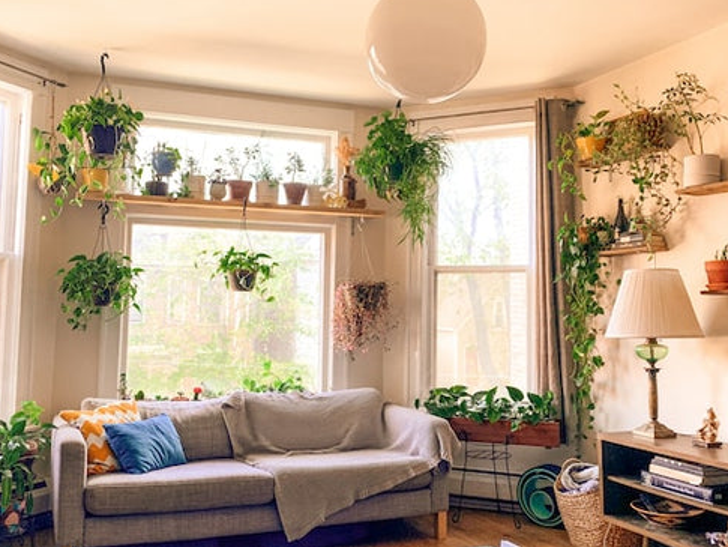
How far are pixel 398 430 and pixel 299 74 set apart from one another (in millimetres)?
2163

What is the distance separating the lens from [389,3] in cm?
185

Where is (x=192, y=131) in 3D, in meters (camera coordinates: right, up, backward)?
(-1.09, 0.90, -4.50)

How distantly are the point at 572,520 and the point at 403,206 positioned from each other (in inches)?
85.4

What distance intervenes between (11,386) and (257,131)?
214 cm

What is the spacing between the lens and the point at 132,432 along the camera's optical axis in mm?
3456

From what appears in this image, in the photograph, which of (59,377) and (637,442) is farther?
(59,377)

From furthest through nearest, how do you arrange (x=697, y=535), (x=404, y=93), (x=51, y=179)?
1. (x=51, y=179)
2. (x=697, y=535)
3. (x=404, y=93)

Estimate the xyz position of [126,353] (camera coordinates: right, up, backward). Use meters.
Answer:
(-1.42, -0.48, -4.20)

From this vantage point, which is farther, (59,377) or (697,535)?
(59,377)

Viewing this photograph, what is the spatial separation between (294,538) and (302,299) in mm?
1683

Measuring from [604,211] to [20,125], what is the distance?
3391mm

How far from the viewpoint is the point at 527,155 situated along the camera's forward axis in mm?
4565

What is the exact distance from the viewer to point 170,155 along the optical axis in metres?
4.17

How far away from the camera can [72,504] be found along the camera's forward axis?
10.1ft

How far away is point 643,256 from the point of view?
3942 mm

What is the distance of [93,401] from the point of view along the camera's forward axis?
3.82m

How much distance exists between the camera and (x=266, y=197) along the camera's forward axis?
4452mm

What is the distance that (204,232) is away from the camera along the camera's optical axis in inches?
176

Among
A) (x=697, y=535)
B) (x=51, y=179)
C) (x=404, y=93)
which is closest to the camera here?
(x=404, y=93)

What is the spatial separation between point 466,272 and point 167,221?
191cm

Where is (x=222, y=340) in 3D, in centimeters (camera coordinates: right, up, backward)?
(-89, -42, -444)

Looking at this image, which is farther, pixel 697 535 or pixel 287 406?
pixel 287 406
